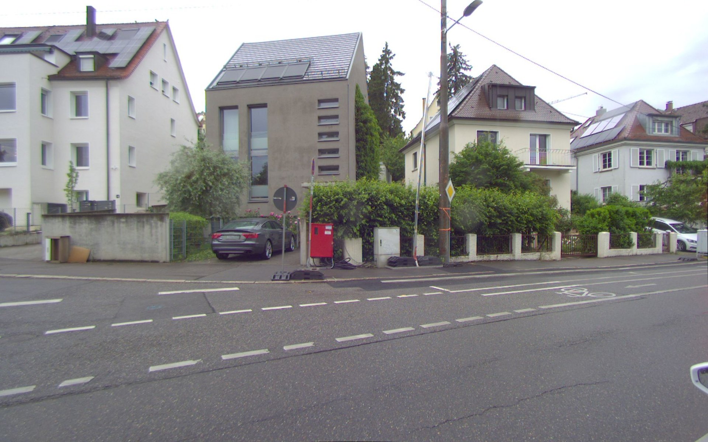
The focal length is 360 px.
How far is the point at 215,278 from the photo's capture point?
8.45 m

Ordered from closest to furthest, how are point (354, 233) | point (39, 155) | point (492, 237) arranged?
point (354, 233)
point (492, 237)
point (39, 155)

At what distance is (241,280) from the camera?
8.46 meters

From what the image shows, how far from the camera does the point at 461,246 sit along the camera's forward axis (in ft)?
45.2

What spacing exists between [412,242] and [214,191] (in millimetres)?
8329

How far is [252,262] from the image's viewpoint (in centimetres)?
1148

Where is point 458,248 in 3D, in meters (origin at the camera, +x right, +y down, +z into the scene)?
(3.92, 0.90, 13.95)

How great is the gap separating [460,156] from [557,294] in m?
13.5

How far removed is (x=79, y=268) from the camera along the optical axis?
365 inches

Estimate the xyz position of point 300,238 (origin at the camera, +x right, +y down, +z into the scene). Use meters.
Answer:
(-1.75, 0.43, 11.26)

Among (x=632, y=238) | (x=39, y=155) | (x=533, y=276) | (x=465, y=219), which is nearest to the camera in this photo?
(x=533, y=276)

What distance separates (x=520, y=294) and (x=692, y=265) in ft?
36.7

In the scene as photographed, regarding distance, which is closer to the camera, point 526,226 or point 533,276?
point 533,276

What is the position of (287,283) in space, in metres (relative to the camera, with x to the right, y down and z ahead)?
(-1.63, 1.34, 8.50)

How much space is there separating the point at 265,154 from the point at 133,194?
10571 mm

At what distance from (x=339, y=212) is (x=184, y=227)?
5.63 metres

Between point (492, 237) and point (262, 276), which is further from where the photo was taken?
point (492, 237)

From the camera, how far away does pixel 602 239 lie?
17287mm

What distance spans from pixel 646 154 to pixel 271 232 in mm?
36817

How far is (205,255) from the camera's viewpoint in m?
12.9

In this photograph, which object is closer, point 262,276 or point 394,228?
point 262,276

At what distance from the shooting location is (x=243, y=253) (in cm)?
1330

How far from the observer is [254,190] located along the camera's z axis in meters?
19.4
